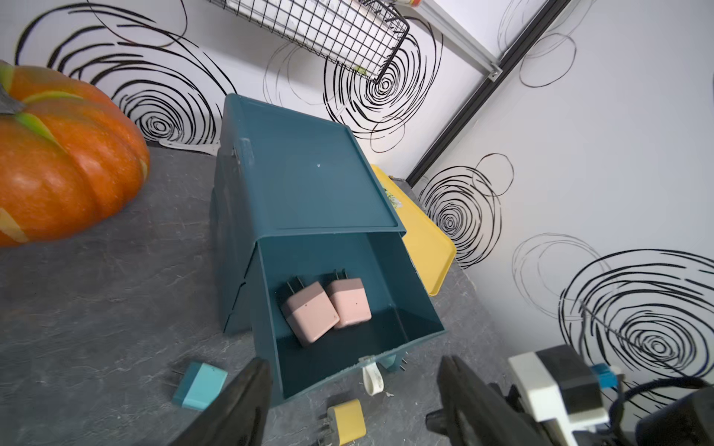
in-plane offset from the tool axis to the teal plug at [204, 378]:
7.0 inches left and 7.7 inches down.
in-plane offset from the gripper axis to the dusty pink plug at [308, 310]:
1.7 inches left and 3.5 inches down.
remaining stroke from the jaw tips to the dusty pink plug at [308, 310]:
4.7 inches.
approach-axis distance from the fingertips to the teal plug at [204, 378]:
4.9 inches.
